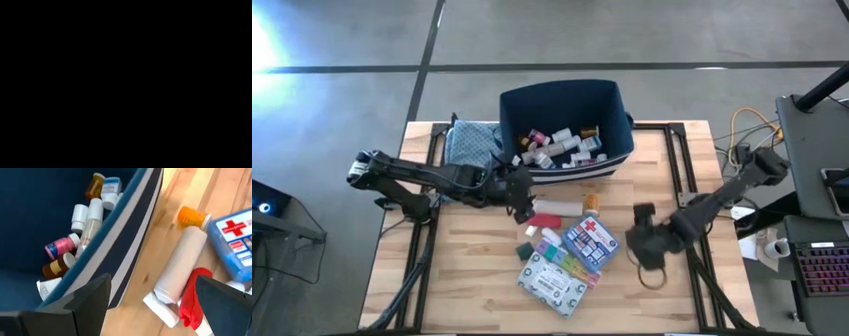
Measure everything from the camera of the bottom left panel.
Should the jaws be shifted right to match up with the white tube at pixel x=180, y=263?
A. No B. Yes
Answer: B
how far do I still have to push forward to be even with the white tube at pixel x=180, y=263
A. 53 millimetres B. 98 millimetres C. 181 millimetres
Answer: C
